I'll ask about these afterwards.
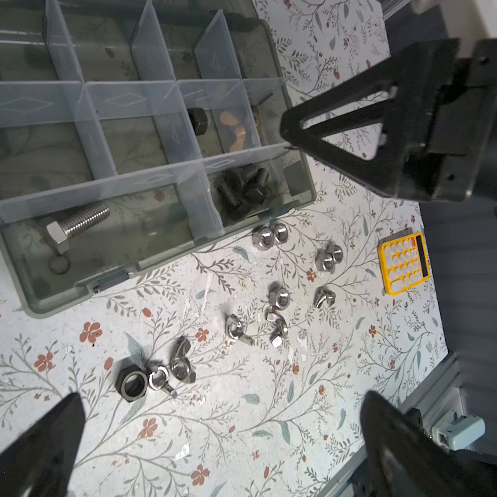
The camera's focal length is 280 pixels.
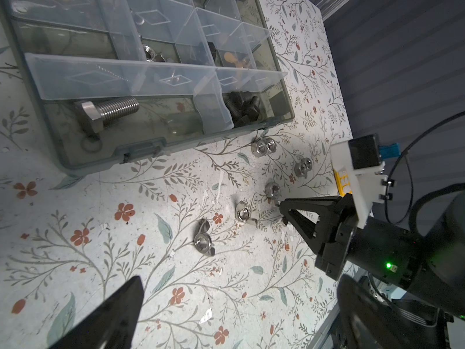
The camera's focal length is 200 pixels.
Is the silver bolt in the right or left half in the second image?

left

